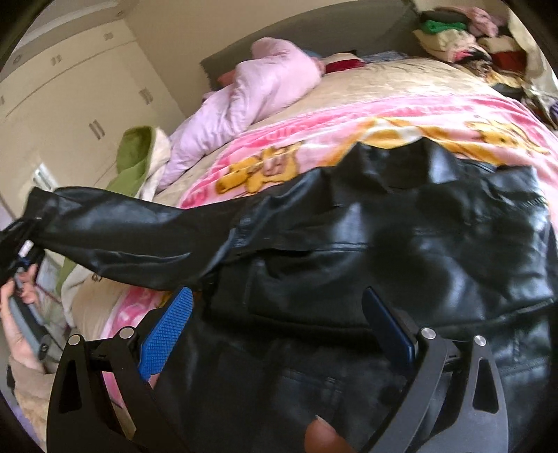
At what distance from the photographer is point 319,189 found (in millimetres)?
295

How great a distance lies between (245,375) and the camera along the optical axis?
15.8 cm

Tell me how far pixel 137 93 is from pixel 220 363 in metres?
2.730

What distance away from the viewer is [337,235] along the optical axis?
21.1cm

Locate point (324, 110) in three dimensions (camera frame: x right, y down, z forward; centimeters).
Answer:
(14.6, -36.4, 57.7)

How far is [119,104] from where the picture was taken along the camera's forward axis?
1.512 metres

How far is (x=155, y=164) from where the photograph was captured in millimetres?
671

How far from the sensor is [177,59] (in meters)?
1.687

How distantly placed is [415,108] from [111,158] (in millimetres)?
2317

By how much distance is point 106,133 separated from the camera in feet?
4.778

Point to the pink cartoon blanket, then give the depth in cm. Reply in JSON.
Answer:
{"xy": [348, 122], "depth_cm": 44.2}

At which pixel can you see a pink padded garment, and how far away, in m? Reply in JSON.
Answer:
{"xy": [250, 94], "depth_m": 0.725}

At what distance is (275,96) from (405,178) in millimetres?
753

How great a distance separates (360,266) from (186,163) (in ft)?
2.566

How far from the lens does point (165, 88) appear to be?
2022mm

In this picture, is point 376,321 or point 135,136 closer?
point 376,321

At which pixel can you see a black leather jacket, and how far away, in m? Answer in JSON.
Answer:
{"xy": [401, 251], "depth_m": 0.179}

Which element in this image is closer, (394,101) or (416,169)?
(416,169)

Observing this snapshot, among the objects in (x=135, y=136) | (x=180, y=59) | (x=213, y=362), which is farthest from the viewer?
(x=180, y=59)

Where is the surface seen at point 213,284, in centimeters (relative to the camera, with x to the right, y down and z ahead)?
(-7.7, 6.8, 24.8)
